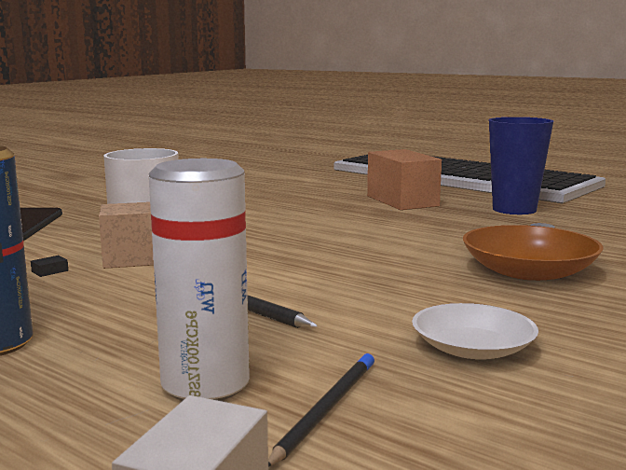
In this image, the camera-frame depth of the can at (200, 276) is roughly 40.5 cm.
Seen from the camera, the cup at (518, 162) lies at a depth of 85.1 cm.
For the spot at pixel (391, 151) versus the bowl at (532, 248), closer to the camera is the bowl at (532, 248).
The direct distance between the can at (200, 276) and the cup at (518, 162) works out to 54.1 cm.
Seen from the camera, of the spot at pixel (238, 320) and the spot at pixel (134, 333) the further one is the spot at pixel (134, 333).
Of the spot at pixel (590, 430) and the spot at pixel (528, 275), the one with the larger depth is the spot at pixel (528, 275).
